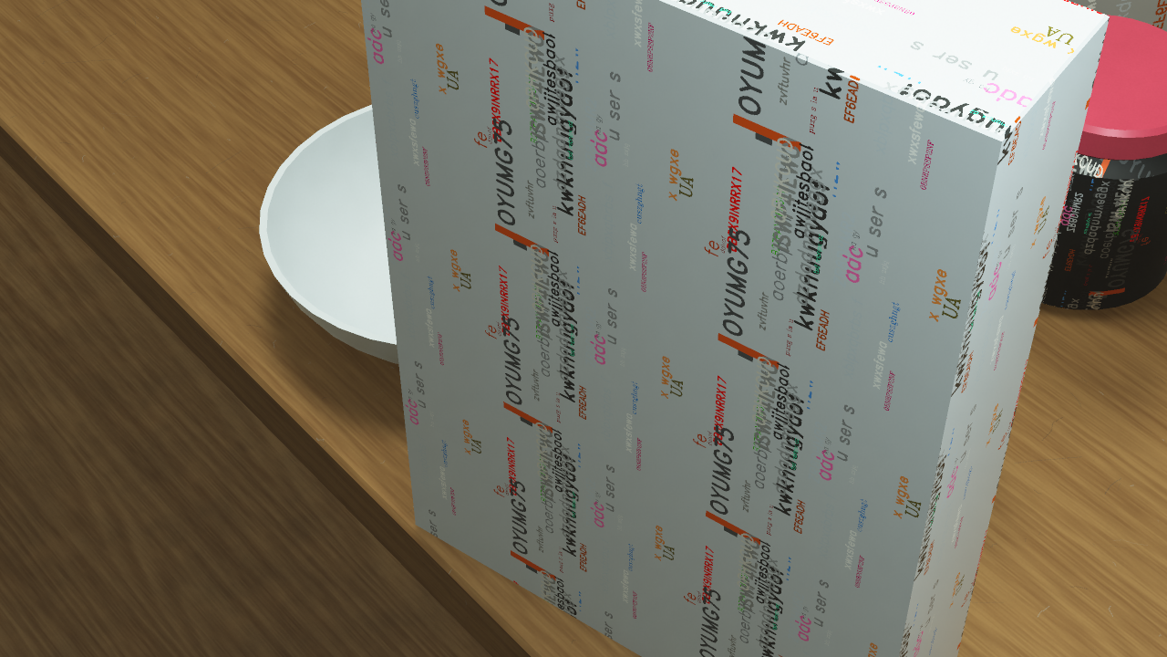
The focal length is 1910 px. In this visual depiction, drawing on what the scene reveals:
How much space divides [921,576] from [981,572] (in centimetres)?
15.0

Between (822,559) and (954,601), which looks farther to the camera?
(954,601)

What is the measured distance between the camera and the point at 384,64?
55.7 cm

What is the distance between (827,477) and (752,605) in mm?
80

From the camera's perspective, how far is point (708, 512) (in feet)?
1.955

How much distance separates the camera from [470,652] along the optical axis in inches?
69.12

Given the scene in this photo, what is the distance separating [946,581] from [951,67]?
20.0 cm

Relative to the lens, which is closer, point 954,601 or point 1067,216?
point 954,601

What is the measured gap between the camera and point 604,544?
64.5 centimetres

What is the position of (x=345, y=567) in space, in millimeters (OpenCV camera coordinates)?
(-228, 228, 1825)

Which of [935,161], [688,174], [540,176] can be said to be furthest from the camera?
[540,176]

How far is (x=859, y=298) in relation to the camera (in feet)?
1.628

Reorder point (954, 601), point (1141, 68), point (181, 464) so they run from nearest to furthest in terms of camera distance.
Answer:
point (954, 601) → point (1141, 68) → point (181, 464)

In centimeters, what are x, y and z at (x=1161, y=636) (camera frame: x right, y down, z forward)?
(20.7, 11.0, 68.1)

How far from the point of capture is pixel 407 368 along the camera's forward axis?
2.140ft

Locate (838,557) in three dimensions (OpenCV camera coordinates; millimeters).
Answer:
(76, 68, 569)

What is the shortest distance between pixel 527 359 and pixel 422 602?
1223 mm

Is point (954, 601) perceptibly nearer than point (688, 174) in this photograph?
No

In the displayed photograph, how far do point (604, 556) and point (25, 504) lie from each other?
53.35 inches

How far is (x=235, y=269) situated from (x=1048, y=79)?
0.448 meters

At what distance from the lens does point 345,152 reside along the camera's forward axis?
813 mm

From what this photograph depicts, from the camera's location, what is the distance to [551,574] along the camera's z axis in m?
0.678

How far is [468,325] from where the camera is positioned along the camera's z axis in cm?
61.4
